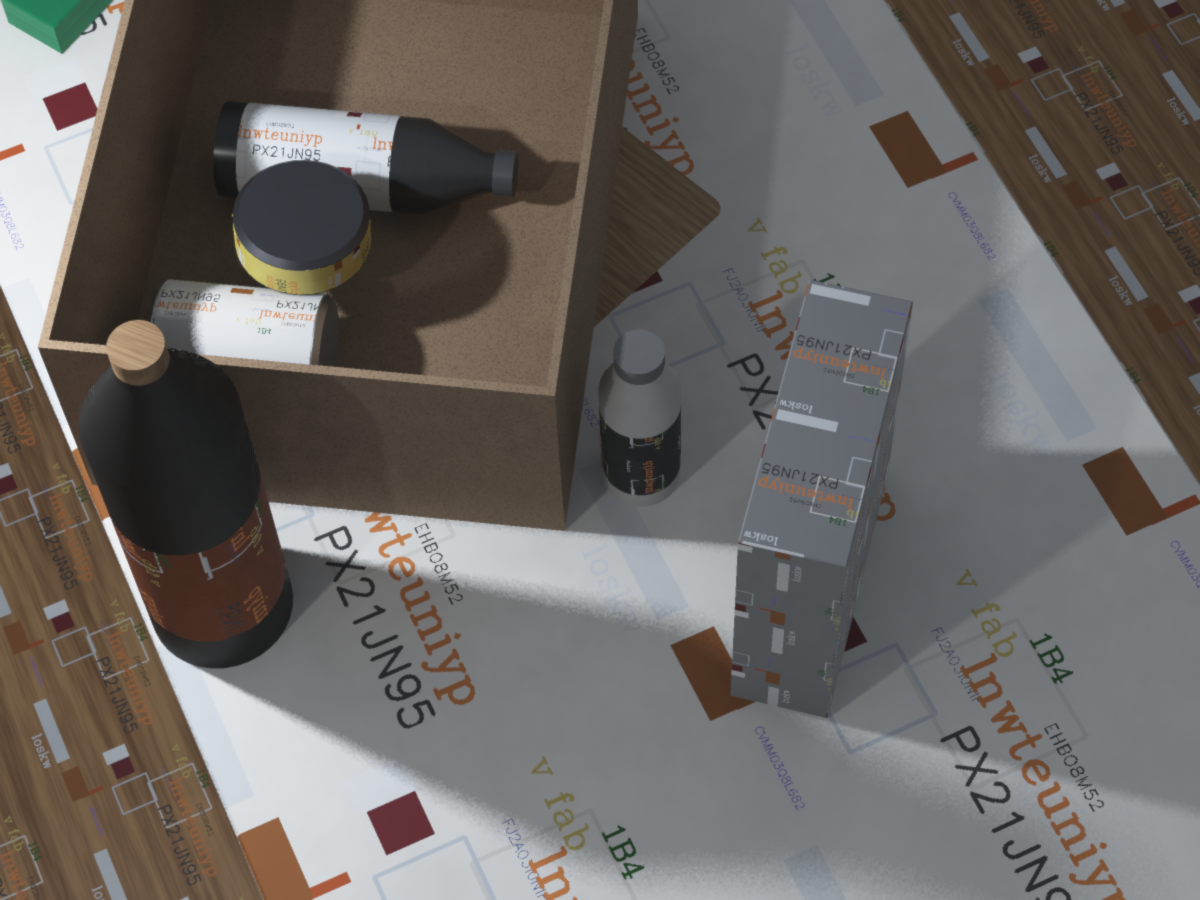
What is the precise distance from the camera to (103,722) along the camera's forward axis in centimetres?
256.8

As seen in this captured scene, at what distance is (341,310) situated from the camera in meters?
1.790

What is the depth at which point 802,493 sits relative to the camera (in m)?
1.489

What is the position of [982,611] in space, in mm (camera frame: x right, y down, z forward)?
(233, 98, 1681)

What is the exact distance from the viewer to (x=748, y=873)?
160.4 cm

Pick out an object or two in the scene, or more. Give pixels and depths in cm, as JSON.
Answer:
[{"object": "can", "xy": [302, 227], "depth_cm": 170.5}, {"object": "bottle", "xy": [362, 149], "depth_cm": 177.6}]

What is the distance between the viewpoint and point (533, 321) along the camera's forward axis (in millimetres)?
1783

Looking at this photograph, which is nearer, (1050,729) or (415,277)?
(1050,729)

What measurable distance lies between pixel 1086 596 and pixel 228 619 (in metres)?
0.519

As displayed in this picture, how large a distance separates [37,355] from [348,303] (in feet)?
0.666

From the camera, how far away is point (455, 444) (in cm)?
163.0

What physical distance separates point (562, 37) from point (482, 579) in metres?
0.412

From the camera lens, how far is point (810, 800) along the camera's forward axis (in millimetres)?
1625

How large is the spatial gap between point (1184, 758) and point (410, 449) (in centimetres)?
49.4

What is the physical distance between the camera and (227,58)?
188.8 cm

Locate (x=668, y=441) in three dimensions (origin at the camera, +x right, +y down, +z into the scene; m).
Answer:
(0.041, -0.005, 1.659)

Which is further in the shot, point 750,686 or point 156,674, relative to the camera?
point 156,674

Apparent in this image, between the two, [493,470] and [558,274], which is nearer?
[493,470]
